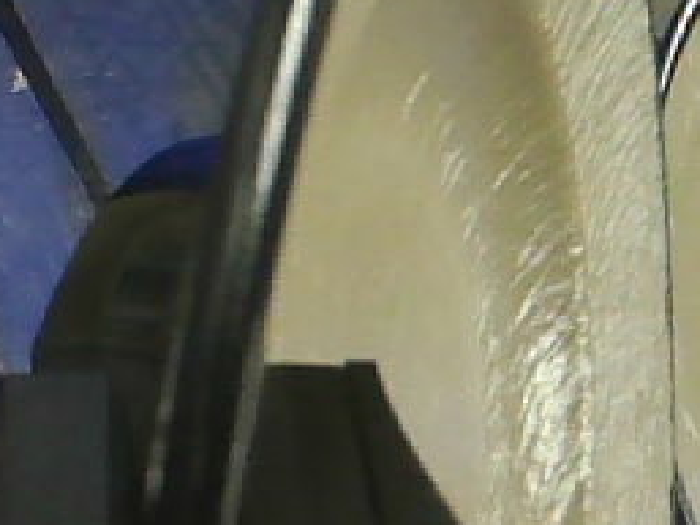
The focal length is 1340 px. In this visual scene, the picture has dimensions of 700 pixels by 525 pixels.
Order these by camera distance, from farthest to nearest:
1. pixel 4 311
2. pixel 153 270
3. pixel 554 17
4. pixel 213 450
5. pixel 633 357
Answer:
pixel 4 311
pixel 633 357
pixel 554 17
pixel 153 270
pixel 213 450

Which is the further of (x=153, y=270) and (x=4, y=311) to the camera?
(x=4, y=311)

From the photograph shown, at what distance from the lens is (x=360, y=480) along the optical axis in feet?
0.321

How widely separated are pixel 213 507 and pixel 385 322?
10.1 cm

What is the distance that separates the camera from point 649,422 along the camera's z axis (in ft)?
0.834

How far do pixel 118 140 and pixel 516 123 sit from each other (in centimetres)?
38.2

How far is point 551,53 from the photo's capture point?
207 mm

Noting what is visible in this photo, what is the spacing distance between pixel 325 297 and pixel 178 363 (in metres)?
0.079

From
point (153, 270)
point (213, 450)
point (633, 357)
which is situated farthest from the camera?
point (633, 357)

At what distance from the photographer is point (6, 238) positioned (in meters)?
0.489

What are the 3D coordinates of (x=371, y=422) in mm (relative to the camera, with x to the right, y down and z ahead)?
(1, 12, 105)

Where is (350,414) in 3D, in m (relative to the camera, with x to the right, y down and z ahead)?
(0.000, 0.012, 0.106)

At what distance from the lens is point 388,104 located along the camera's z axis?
7.01 inches

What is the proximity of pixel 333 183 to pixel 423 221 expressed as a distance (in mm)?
29

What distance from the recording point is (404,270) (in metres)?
0.191

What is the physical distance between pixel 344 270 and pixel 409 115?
25 millimetres

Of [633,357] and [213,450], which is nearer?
[213,450]

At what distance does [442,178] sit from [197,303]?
108mm

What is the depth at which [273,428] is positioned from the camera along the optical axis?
0.102 m

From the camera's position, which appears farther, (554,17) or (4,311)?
(4,311)

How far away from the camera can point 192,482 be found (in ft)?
0.293

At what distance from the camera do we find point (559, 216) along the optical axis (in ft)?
0.740

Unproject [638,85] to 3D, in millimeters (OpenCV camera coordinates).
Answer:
(49, -30, 235)
